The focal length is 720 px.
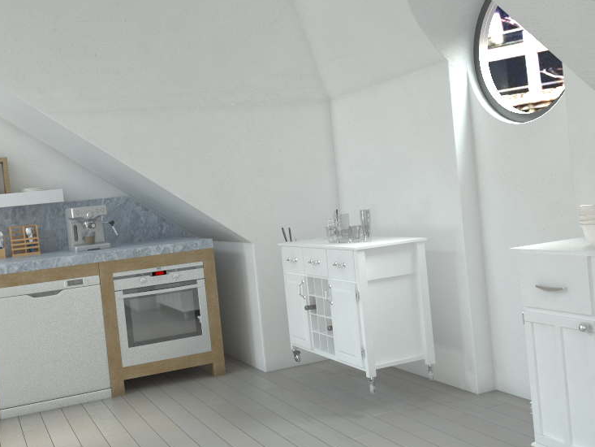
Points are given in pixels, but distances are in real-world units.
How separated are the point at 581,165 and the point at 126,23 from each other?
2.61 m

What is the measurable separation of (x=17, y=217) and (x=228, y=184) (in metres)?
1.70

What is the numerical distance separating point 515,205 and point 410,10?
117 cm

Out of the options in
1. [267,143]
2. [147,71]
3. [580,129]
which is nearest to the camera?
[580,129]

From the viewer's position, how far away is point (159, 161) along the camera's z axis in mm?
4715

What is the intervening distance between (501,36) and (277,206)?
3699cm

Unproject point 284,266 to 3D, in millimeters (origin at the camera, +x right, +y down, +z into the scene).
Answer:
(-86, 278, 4710)

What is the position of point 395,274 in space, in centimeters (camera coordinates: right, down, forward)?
(54, 28, 399)

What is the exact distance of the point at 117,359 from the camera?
187 inches

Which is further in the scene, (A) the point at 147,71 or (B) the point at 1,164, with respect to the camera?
(B) the point at 1,164

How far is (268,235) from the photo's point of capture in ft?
16.6

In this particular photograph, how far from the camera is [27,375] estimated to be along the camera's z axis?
450cm

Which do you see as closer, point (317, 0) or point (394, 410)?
point (394, 410)

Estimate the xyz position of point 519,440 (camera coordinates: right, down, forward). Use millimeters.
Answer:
(1015, 989, 3356)

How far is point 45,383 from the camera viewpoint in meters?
4.54

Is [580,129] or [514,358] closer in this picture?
[580,129]

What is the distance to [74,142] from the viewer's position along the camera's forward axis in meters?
4.79

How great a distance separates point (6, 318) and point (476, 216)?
2925 millimetres

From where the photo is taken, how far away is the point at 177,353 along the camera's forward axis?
4.92 metres

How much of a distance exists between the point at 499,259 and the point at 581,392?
1.35 metres

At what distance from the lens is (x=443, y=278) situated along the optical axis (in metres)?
4.28

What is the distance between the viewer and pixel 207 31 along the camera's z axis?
14.4 feet

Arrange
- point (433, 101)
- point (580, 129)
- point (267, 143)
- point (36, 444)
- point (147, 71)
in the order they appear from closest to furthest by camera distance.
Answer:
point (580, 129) < point (36, 444) < point (433, 101) < point (147, 71) < point (267, 143)
